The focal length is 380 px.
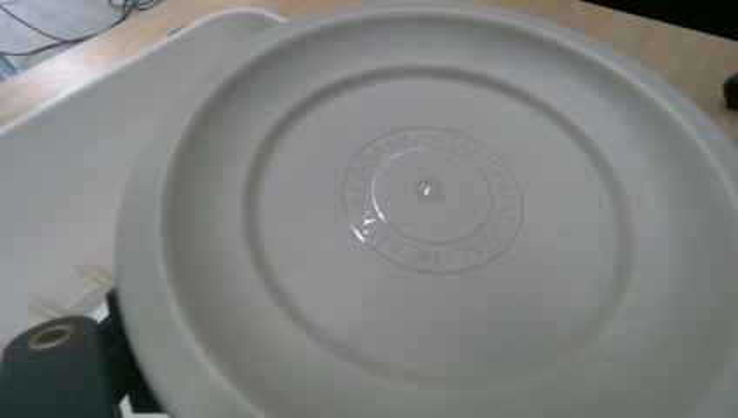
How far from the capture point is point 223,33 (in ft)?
0.636

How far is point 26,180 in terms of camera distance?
0.158 metres

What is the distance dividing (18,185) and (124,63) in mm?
68

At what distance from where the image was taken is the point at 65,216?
17.6 centimetres

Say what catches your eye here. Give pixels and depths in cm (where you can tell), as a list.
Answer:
- bin [70,175]: 17.0 cm
- plate [427,227]

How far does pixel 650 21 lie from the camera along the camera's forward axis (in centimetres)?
32.3

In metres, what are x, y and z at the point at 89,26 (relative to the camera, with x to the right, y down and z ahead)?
(-1.125, -0.734, 1.508)

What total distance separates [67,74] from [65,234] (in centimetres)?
23.5

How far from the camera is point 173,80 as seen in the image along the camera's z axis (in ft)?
0.616

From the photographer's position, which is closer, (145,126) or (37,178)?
(37,178)

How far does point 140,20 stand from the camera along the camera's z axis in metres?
0.378

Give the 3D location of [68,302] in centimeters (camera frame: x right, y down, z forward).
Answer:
(-15.4, 4.8, 19.2)

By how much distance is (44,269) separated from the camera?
0.178 metres

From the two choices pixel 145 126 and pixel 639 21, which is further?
pixel 639 21

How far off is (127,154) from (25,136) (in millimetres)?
39

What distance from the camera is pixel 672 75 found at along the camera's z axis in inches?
11.12

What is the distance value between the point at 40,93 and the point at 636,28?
0.507 m

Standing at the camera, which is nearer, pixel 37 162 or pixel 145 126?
pixel 37 162
